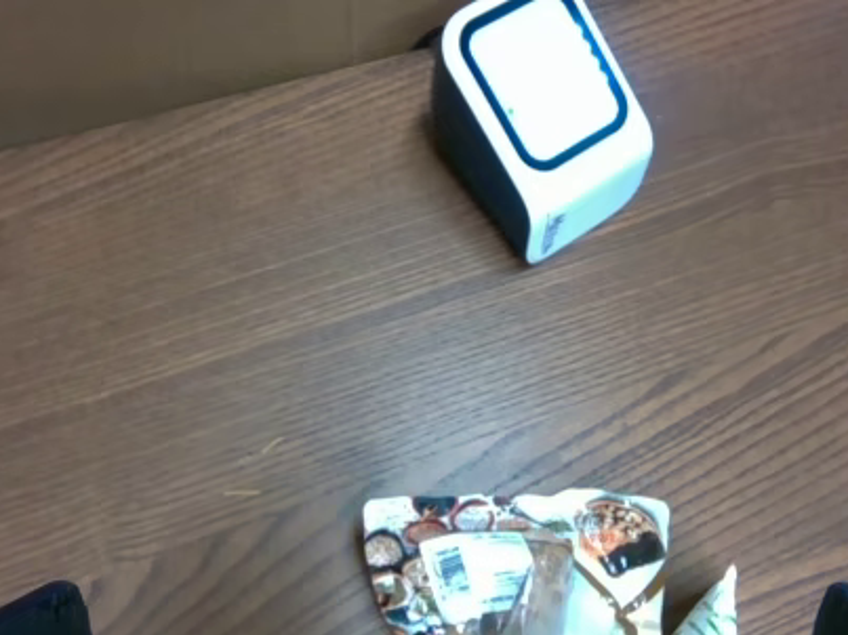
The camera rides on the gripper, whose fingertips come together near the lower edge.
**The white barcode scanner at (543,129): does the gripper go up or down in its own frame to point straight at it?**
up

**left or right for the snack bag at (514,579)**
right

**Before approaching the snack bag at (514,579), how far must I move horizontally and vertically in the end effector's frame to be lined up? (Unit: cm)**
right 3.4, down 14.8

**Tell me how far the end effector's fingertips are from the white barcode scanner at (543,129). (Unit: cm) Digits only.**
30.8

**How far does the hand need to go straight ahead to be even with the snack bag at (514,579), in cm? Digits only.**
17.1

